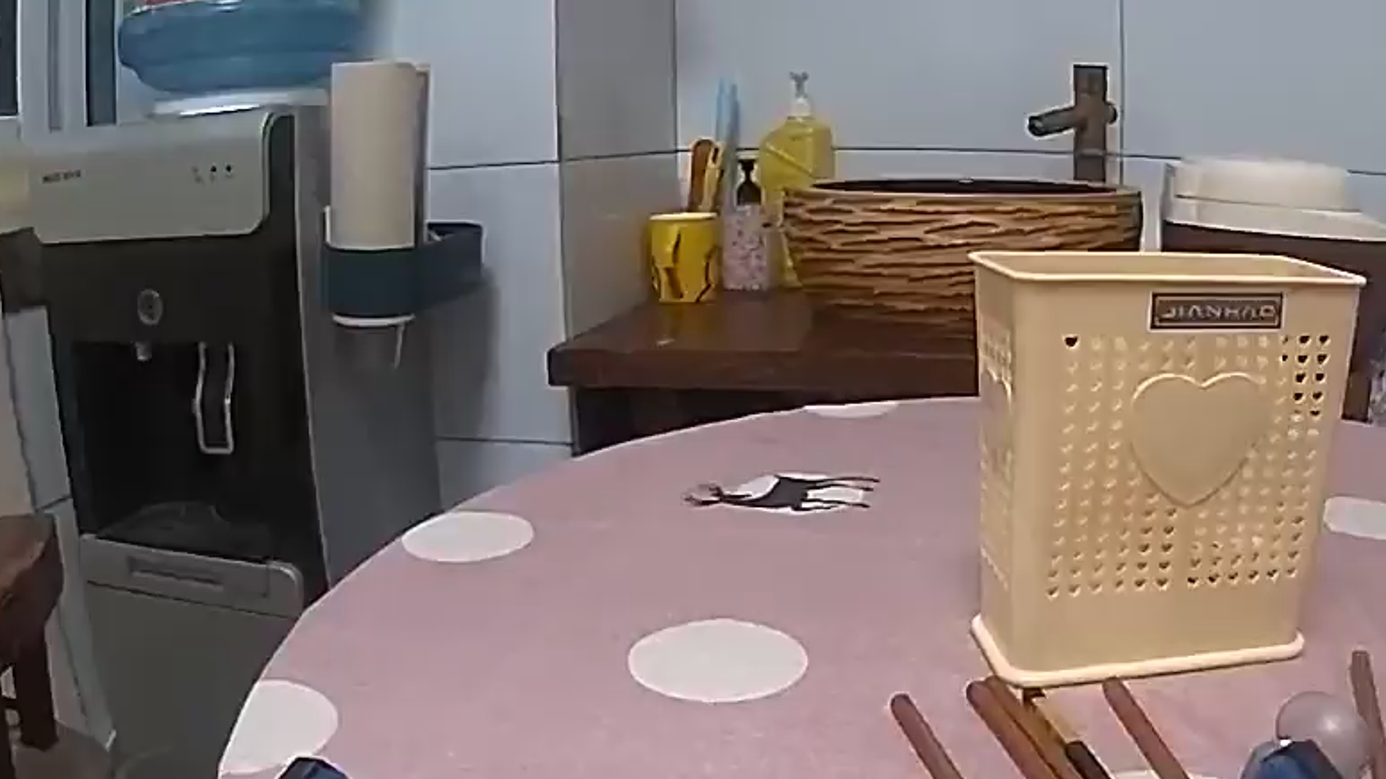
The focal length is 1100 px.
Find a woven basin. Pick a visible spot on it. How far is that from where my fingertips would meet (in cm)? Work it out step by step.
Where the fingertips would meet: pixel (803, 733), depth ≈ 13.1 cm
Woven basin: pixel (886, 243), depth ≈ 102.4 cm
Ahead = object depth − fingertip depth = 102.4 − 13.1 = 89.3 cm
Right of the fingertips ≈ 7.7 cm
Down from the fingertips ≈ -22.7 cm
Total distance = √(ahead² + right² + down²) = √(89.3² + 7.7² + (-22.7)²) = 92.5 cm
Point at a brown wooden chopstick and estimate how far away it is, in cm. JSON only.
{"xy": [915, 728], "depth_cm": 37.0}
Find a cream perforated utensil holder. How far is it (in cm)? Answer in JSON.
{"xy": [1154, 397], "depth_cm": 37.1}
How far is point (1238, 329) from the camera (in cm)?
36.7
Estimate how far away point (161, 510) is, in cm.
98.7
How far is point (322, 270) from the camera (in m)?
0.909
